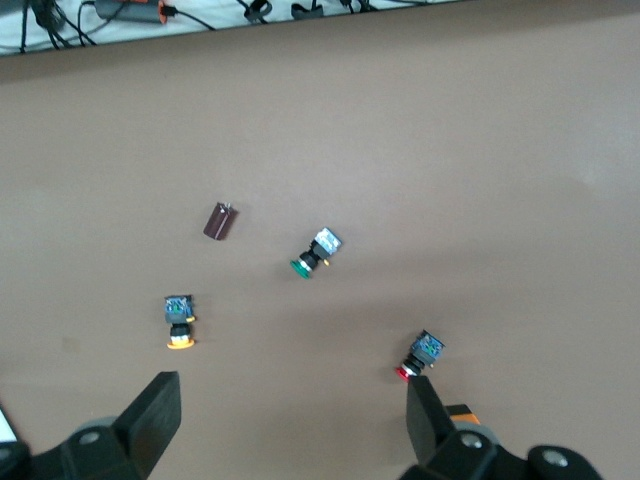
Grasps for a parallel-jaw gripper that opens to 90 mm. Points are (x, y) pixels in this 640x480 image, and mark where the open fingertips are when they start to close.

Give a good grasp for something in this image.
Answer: [[160, 326], [206, 325]]

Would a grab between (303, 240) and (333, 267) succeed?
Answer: Yes

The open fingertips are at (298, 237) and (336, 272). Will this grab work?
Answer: Yes

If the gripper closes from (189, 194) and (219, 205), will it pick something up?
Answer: No

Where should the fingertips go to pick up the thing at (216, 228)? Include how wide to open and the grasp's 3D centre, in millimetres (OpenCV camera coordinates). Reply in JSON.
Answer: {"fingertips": [[207, 213], [235, 229]], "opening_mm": 49, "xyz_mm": [-153, -30, 587]}

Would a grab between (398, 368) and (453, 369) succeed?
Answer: No

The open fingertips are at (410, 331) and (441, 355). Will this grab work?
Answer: Yes

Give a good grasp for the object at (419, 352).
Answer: [[404, 333], [438, 364]]

